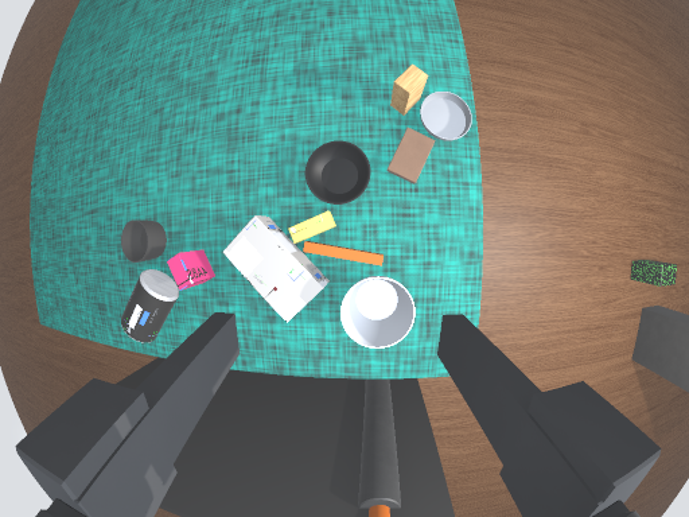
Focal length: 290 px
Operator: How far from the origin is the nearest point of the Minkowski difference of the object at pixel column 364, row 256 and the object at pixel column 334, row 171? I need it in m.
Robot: Approx. 0.055 m.
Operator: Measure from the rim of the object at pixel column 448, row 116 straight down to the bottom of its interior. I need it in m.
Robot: Approx. 0.016 m.
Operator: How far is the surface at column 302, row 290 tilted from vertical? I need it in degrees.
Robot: Approx. 90 deg.
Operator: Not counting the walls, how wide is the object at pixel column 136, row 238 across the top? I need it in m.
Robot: Approx. 0.067 m.
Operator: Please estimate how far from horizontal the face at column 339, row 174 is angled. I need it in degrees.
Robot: Approx. 0 deg.
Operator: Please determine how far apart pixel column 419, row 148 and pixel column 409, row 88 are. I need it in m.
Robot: Approx. 0.090 m.
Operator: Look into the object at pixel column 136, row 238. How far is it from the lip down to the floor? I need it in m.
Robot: Approx. 0.049 m.
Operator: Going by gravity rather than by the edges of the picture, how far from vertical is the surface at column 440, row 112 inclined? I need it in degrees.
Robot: Approx. 90 deg.
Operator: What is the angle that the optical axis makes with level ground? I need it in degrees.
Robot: Approx. 83 deg.
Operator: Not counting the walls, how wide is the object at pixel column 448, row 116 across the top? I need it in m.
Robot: Approx. 0.073 m.
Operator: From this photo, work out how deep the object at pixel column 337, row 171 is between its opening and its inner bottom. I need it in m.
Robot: Approx. 0.027 m.
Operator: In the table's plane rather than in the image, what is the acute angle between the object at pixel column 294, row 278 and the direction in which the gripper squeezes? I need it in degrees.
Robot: Approx. 45 deg.
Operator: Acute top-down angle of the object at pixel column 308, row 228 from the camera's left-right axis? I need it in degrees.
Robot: Approx. 23 deg.
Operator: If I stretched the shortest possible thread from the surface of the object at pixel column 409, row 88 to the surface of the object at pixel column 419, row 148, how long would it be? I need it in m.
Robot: Approx. 0.023 m.
